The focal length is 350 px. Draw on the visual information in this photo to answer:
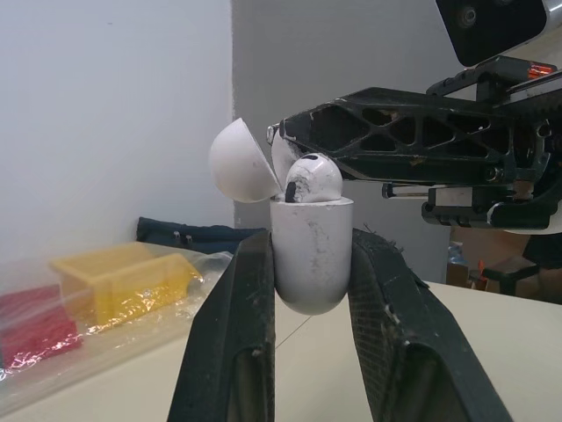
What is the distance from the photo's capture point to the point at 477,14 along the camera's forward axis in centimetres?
12.3

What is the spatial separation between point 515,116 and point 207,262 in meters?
0.51

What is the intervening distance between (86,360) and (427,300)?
16.09 inches

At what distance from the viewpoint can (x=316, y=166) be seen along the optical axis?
0.08 metres

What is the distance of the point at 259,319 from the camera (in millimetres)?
63

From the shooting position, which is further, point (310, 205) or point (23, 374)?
point (23, 374)

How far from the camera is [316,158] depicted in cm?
8.2

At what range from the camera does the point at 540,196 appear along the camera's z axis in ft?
0.38

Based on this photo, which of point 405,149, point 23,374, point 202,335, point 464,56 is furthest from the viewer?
point 23,374

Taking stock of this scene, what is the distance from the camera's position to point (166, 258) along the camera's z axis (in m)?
0.54

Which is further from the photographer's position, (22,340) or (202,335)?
(22,340)

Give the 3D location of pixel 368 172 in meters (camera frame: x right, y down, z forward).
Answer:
(0.025, -0.011, 0.097)

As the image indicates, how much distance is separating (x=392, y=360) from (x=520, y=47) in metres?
0.12

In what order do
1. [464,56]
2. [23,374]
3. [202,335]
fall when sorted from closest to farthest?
[202,335] → [464,56] → [23,374]

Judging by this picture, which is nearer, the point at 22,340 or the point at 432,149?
the point at 432,149

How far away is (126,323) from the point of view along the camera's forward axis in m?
0.43

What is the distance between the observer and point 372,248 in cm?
8.0

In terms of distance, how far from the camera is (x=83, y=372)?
13.95 inches

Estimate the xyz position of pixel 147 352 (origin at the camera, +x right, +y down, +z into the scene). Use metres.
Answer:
(-0.156, 0.164, 0.400)

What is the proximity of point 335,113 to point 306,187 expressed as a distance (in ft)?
0.09

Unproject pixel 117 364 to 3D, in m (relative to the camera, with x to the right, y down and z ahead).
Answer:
(-0.181, 0.168, 0.375)
